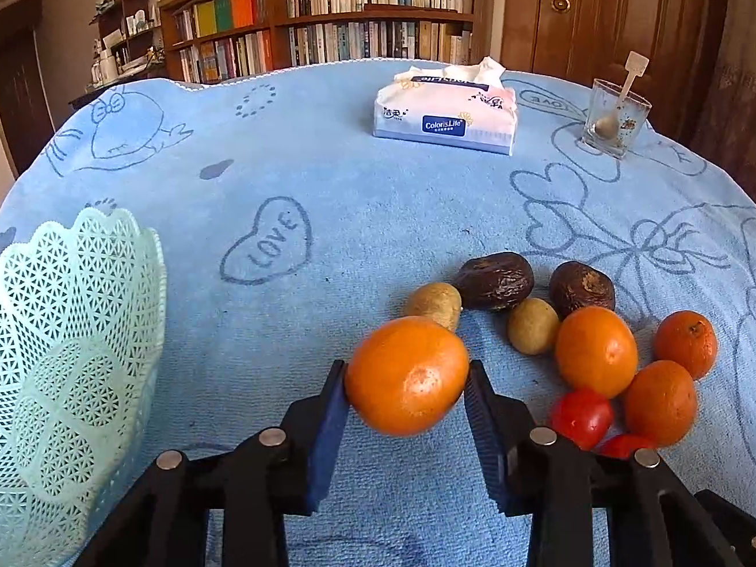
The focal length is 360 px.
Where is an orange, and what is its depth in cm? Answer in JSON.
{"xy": [407, 373], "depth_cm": 10.0}
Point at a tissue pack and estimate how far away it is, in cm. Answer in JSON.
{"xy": [416, 108], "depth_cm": 28.1}
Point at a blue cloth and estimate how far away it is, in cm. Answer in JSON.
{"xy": [298, 228], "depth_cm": 21.8}
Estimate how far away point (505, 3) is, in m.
0.972
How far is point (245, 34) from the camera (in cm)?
120.2
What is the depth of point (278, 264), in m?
0.196
